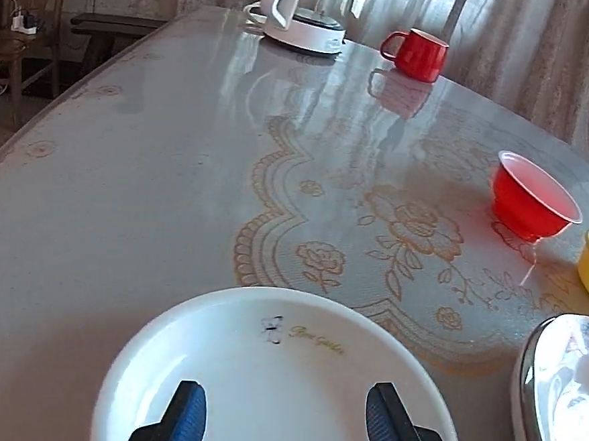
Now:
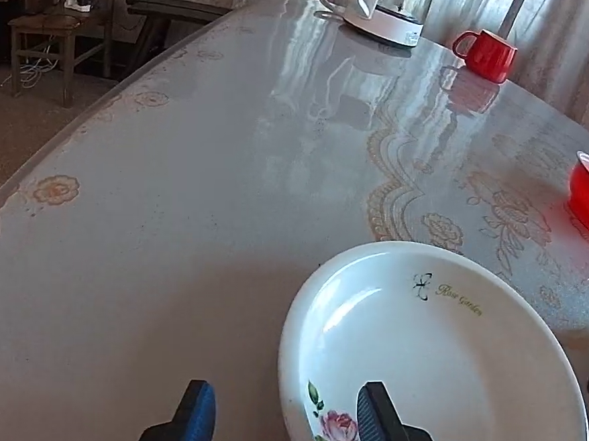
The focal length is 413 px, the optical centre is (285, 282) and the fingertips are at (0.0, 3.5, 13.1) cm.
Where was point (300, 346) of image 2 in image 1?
[112, 410]
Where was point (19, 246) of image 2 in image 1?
out of view
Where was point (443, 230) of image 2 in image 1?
[321, 260]
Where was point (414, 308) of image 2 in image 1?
[264, 353]
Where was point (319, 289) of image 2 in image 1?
[141, 349]
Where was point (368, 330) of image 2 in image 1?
[208, 380]
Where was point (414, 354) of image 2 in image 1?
[261, 403]
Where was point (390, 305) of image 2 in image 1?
[234, 352]
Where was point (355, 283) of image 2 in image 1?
[192, 334]
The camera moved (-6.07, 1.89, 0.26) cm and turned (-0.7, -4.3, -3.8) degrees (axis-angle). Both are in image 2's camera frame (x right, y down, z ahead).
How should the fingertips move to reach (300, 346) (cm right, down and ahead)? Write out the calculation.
Match in image 1: (112, 410)
Lens distortion: too large to triangulate
Depth ~ 14.0 cm
Right of the camera = (x - centre x) * depth / focal length = (300 - 285) * 14.0 / 413 = 0.5 cm
Down from the camera = (y - centre y) * depth / focal length = (346 - 282) * 14.0 / 413 = 2.2 cm
Offset = (right, down, depth) - fingertips = (0.5, 2.2, 14.0) - (0.0, 3.5, 13.1) = (0.5, -1.3, 0.9) cm
Between the fingers? maybe
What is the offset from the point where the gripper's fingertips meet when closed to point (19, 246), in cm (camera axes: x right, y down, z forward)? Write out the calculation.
Match in image 1: out of view, so can't triangulate
Depth ~ 16.7 cm
Right of the camera ~ -12.7 cm
Down from the camera ~ -1.7 cm
Offset = (right, down, depth) - fingertips = (-12.7, -1.7, 16.7) - (0.0, 3.5, 13.1) = (-12.7, -5.2, 3.6) cm
Between the fingers? no
